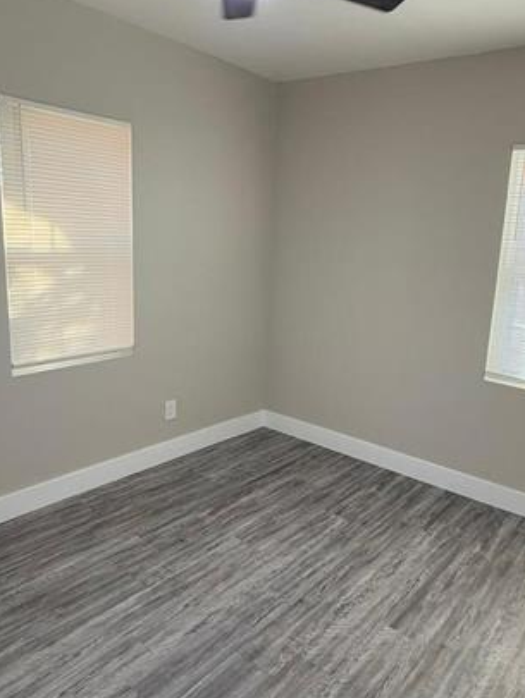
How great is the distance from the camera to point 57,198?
116 inches

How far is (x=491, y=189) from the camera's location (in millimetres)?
2965

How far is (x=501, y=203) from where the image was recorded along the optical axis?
2939mm

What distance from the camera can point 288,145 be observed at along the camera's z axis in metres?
3.93

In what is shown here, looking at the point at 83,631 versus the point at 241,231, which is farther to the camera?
the point at 241,231

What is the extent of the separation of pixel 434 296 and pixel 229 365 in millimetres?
1604

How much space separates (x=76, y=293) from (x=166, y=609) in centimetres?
174

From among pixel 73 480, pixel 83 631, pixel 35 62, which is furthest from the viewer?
pixel 73 480

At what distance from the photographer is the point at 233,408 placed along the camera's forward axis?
4.17 metres

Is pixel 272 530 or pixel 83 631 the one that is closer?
pixel 83 631

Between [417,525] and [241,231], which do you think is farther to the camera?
[241,231]

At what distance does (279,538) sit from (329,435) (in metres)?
1.29

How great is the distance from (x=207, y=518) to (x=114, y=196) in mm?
1898

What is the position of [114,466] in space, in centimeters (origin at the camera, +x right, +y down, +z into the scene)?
(-88, 73, 344)

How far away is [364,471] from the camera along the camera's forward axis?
3.62 m

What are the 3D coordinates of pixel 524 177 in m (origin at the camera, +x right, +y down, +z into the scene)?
(1.50, -0.98, 2.87)

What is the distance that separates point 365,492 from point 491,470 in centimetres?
79

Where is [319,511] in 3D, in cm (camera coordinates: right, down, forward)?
(35, 95, 311)

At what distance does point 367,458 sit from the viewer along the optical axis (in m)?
3.77

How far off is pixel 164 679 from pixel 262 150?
3.30m

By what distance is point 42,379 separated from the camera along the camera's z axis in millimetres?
3052

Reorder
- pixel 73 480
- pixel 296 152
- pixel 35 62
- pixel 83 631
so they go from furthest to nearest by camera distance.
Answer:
1. pixel 296 152
2. pixel 73 480
3. pixel 35 62
4. pixel 83 631

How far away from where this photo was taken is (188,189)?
3.51 meters
